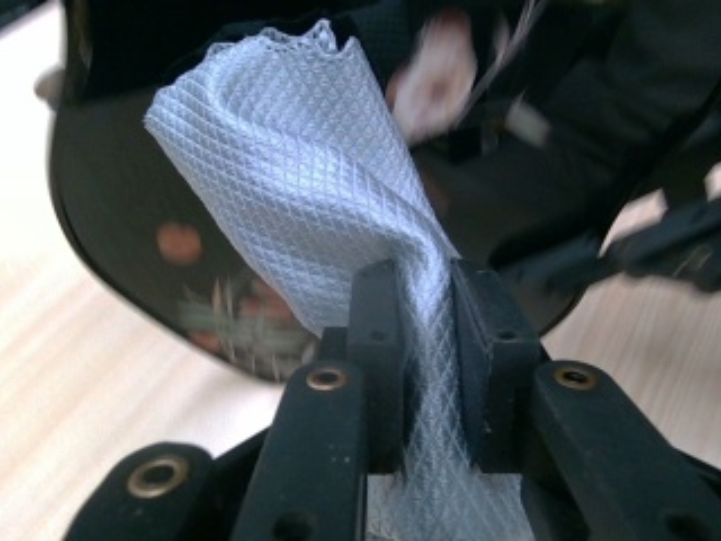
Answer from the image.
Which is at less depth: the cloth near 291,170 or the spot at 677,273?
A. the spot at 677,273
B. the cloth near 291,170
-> B
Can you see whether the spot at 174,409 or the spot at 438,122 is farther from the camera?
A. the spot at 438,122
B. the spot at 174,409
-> B
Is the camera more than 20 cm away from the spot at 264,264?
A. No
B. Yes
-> A
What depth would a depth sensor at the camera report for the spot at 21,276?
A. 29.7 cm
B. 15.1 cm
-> A
